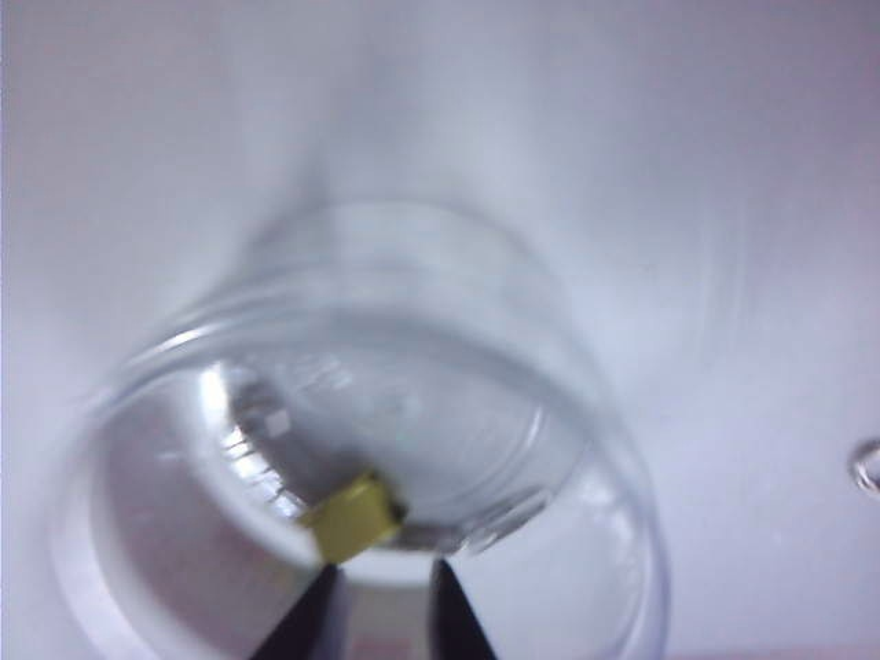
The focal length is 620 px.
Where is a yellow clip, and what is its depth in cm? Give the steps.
Position in the image: (359, 516)
Opposite edges: (336, 493), (370, 546)
Apparent span = √((370 − 336)² + (546 − 493)²) = 63 px
Actual span ≈ 1.7 cm
Depth = focal length × actual span ÷ apparent span = 620 × 1.7 ÷ 63 = 16.7 cm
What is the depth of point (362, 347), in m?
0.149
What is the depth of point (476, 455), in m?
0.160
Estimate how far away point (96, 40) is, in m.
0.122
